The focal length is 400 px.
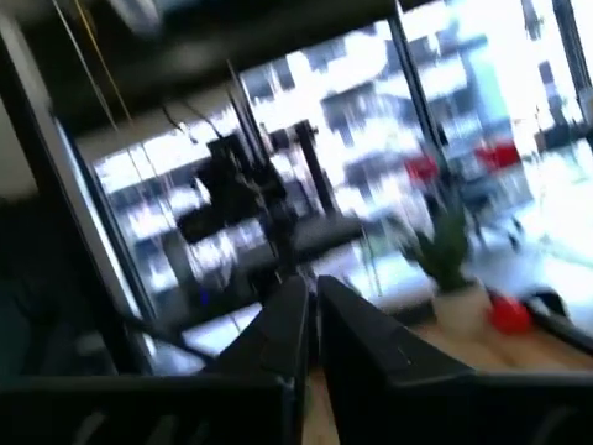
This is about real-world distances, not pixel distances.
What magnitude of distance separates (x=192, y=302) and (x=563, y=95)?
3633mm

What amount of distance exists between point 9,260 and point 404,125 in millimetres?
3205

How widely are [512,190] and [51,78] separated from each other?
401.1cm

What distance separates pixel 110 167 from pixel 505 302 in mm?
3483

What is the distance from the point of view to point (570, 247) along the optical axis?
2.927 meters

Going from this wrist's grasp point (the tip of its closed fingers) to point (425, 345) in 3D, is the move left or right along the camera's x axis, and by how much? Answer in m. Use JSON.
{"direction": "right", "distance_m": 0.018}

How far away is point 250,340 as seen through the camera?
0.069 m

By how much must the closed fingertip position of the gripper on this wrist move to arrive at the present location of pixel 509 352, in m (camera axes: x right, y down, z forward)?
(0.333, 0.188, 0.542)

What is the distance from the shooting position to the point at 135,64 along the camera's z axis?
3.264 m

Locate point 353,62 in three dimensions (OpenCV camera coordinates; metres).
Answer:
(0.480, -1.355, 3.430)

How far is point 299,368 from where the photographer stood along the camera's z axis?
64mm

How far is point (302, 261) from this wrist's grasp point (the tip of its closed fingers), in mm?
1118

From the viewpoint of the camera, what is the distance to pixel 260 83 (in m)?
3.441

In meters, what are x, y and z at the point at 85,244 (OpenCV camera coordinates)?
(-0.397, 0.041, 0.730)

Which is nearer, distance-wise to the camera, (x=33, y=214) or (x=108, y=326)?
(x=108, y=326)

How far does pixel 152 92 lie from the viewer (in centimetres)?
335.4

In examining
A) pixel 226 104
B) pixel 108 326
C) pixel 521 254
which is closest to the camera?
pixel 108 326

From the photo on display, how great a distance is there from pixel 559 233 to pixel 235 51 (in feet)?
9.699

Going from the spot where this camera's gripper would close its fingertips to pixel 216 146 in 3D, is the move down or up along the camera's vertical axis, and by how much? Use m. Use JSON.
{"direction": "up", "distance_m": 0.148}

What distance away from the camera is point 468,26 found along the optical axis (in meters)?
3.423

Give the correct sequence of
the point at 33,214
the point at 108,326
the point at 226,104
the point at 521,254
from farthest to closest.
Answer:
the point at 226,104
the point at 521,254
the point at 33,214
the point at 108,326

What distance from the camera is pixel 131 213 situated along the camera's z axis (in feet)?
11.580

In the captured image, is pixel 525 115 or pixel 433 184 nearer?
pixel 433 184

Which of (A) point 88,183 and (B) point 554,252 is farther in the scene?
(A) point 88,183

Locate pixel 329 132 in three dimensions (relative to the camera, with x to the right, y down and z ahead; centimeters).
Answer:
(28.0, -78.4, 354.4)

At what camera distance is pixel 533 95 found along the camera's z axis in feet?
11.401

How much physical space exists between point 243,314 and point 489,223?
280.9 centimetres
